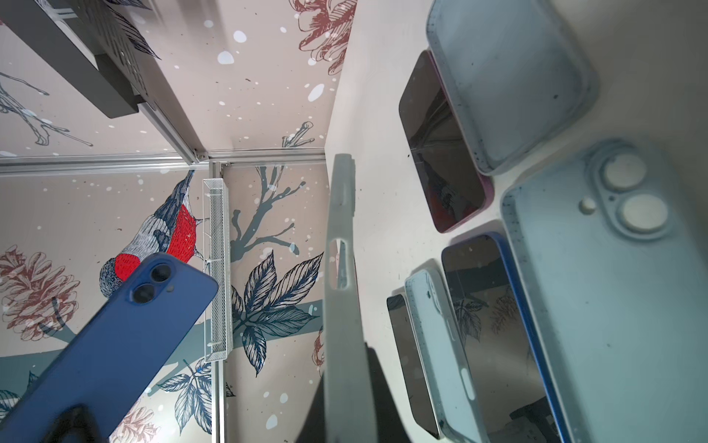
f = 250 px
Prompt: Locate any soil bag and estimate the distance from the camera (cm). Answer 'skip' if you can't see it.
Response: skip

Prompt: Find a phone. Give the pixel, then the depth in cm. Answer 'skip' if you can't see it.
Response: <114, 337>, 19 centimetres

